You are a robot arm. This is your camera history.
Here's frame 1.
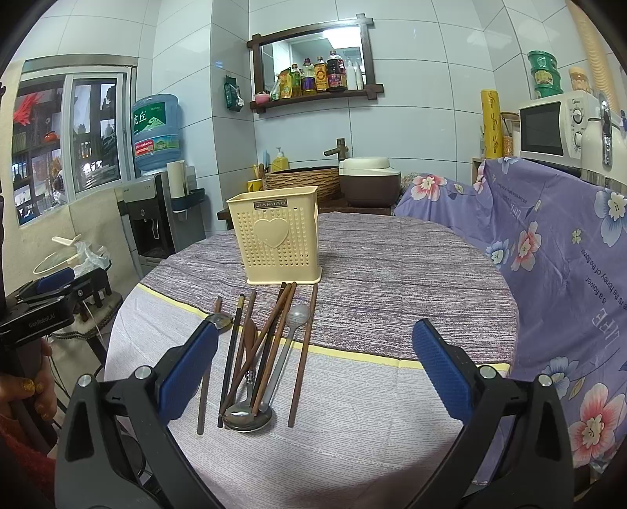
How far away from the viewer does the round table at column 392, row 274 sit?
40.4 centimetres
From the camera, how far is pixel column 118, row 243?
95.6 centimetres
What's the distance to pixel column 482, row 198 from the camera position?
77.9 centimetres
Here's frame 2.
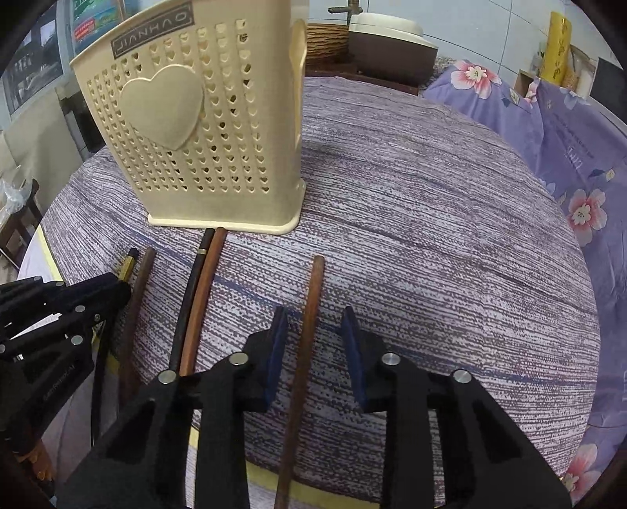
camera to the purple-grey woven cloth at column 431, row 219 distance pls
17.4 centimetres
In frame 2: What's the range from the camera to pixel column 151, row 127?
9.6 centimetres
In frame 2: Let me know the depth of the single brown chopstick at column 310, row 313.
12.8 centimetres
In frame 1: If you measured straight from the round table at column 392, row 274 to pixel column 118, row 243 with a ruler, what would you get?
129.4 centimetres
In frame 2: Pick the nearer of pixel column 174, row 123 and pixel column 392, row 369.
pixel column 392, row 369
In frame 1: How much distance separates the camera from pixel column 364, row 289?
37.4 centimetres
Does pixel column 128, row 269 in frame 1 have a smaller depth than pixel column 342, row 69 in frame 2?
no
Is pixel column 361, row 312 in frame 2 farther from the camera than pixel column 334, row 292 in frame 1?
no
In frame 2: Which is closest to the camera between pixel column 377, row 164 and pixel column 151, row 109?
pixel column 151, row 109
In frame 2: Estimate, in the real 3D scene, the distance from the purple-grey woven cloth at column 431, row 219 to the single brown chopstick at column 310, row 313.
12.1 centimetres
